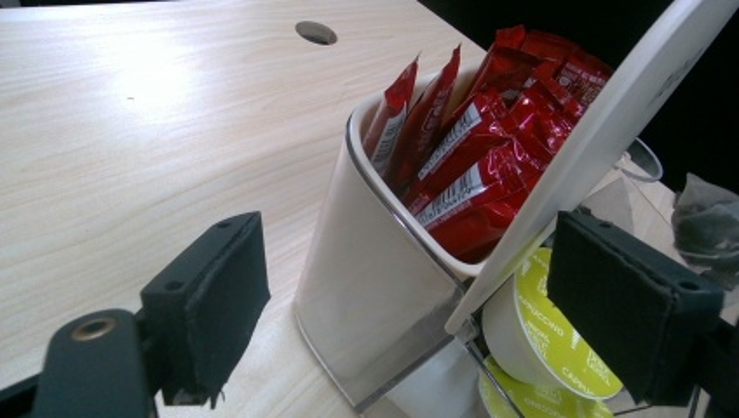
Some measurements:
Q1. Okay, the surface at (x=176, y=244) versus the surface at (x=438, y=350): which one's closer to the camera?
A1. The surface at (x=438, y=350).

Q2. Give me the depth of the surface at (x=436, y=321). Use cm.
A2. 11.9 centimetres.

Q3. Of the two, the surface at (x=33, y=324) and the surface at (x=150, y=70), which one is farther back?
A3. The surface at (x=150, y=70).

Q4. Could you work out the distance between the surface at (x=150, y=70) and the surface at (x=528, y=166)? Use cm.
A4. 31.5 centimetres.

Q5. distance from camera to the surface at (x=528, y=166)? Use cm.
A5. 13.2 centimetres.

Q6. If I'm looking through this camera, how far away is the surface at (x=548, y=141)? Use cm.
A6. 13.7 centimetres.

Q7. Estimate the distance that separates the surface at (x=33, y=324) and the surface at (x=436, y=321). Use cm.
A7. 19.3 centimetres.

